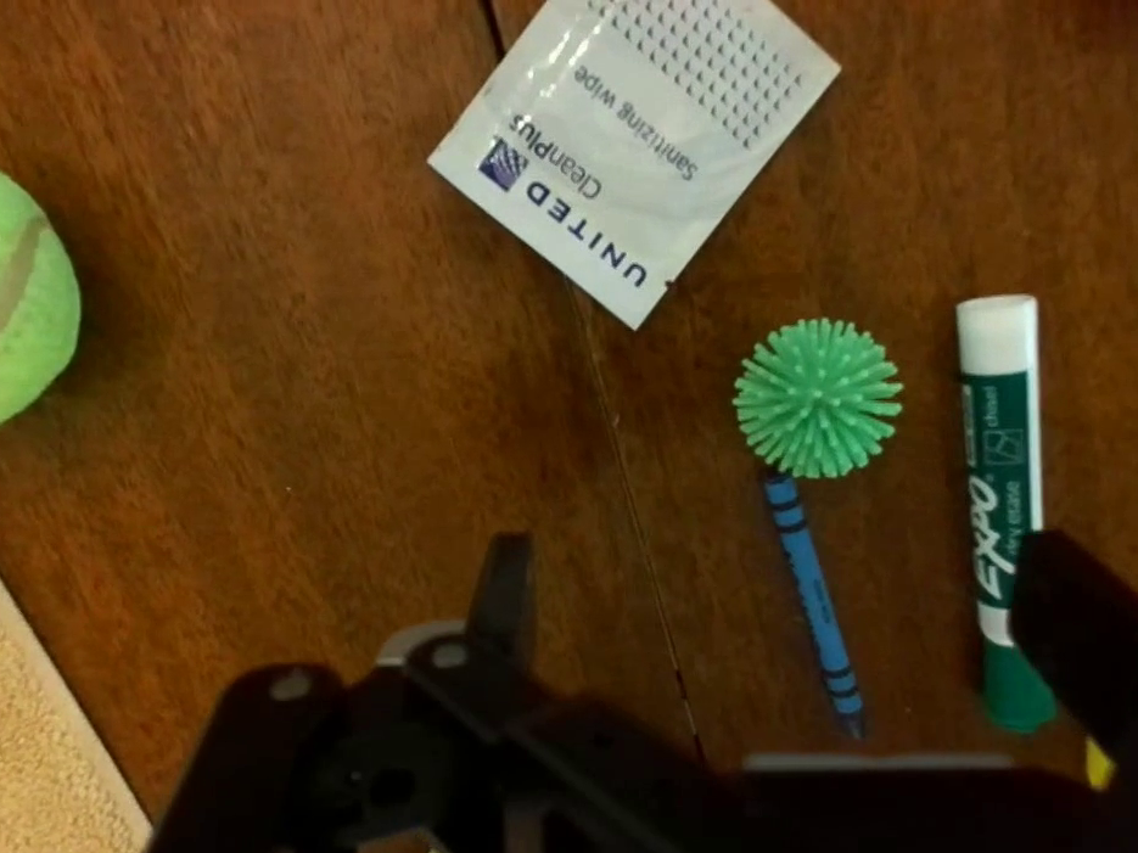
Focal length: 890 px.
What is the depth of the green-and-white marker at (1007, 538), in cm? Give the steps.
True size ≈ 12.1 cm
Endpoints: (996, 295), (1016, 732)
Apparent size = √((1016 - 996)² + (732 - 295)²) = 437 px
Distance from the camera = focal length × true size / apparent size = 890 × 12.1 / 437 = 24.6 cm
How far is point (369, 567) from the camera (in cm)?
24.1
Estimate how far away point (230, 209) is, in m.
0.22
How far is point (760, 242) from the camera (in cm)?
22.6
